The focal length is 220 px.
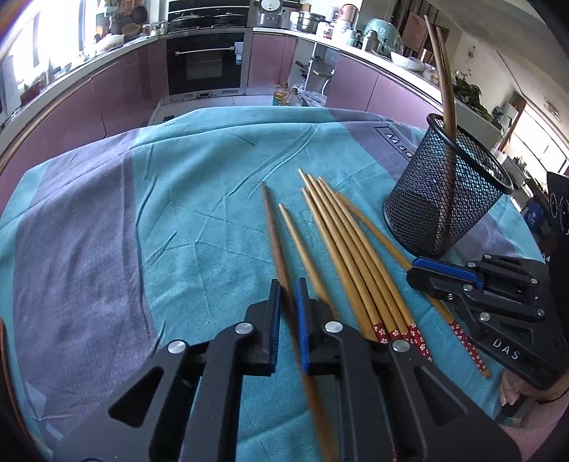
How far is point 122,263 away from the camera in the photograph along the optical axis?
11.7cm

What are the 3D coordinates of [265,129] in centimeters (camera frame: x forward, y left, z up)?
(21.9, 2.3, 10.8)

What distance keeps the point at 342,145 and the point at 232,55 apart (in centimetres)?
219.6

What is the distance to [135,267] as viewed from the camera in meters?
0.12

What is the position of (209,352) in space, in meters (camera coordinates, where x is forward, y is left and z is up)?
(0.064, 0.027, -0.043)

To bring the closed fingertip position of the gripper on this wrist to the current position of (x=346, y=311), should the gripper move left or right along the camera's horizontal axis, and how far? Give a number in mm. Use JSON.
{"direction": "right", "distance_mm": 38}

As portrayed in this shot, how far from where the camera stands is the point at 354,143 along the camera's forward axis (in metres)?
0.25

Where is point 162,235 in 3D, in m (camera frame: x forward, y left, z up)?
(0.136, 0.087, -0.004)

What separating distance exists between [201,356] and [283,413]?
0.06 metres

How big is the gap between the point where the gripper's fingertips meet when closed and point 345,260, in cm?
4.6

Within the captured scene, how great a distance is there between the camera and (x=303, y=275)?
0.14 m

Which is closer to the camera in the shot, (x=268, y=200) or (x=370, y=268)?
(x=370, y=268)

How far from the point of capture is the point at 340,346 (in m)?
0.07

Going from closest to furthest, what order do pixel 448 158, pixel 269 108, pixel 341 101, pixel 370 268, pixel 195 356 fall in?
1. pixel 195 356
2. pixel 448 158
3. pixel 370 268
4. pixel 269 108
5. pixel 341 101

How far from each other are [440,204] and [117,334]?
0.23 m

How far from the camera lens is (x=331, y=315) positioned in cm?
9.4

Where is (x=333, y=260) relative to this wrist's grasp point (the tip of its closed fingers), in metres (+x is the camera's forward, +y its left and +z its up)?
(0.018, -0.032, 0.014)

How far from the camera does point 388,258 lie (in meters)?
0.16

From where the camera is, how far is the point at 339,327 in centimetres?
7.8

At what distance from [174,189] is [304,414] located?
0.18m

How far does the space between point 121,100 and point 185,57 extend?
1.14 meters

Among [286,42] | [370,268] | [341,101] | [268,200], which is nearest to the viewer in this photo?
[370,268]

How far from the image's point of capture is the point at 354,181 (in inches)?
8.06

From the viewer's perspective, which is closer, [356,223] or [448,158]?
[448,158]

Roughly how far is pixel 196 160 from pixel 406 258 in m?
0.20

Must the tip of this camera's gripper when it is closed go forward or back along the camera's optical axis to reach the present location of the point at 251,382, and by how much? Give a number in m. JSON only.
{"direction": "back", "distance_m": 0.036}
